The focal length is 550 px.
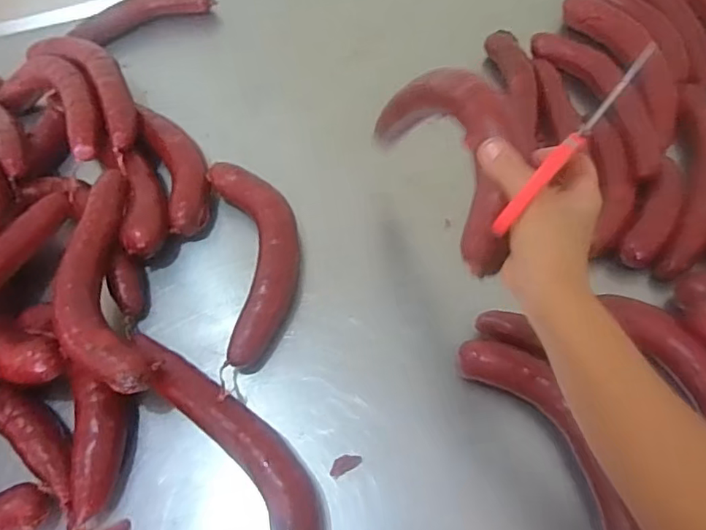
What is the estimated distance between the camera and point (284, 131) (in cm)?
74.2

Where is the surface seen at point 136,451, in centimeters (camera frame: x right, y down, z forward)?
(-20.2, 17.6, 52.7)

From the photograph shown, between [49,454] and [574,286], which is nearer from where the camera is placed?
[574,286]

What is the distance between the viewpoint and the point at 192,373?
0.524m

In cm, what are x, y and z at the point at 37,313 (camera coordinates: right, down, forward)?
(-31.5, 5.0, 57.6)

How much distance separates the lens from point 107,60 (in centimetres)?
77.7

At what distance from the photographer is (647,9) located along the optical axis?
0.807 metres

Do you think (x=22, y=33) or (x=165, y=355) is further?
(x=22, y=33)

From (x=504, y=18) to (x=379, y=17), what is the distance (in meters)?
0.283

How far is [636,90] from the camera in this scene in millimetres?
723

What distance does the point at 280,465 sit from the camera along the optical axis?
475mm

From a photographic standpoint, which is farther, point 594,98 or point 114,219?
point 594,98

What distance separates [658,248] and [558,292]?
305mm

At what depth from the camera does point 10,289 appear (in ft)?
2.088

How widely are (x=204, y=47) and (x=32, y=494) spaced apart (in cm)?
70.8

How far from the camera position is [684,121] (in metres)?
0.682

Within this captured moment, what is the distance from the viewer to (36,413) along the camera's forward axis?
54.1 cm

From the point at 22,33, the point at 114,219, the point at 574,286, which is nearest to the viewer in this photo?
the point at 574,286

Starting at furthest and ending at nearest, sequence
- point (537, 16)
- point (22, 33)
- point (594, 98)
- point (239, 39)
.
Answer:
1. point (22, 33)
2. point (537, 16)
3. point (239, 39)
4. point (594, 98)

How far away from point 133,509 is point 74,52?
1.996ft

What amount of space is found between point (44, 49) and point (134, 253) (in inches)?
15.09

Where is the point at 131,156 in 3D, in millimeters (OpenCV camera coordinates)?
(-271, -133, 705)

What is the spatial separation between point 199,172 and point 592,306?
49.9cm
